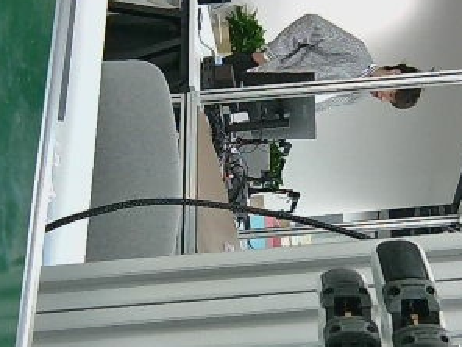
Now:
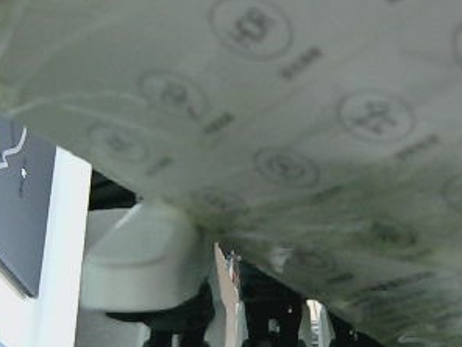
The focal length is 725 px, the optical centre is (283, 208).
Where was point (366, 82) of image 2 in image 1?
out of view
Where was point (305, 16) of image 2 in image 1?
out of view
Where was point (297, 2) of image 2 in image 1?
out of view
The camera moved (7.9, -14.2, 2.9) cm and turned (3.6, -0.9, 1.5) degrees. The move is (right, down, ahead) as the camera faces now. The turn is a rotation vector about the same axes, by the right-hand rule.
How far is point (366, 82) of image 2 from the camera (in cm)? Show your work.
Match in image 1: out of view, so can't triangulate
Depth by eye ~ 8.2 cm
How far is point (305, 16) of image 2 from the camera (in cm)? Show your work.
Match in image 1: out of view, so can't triangulate
Depth by eye ~ 7.6 cm
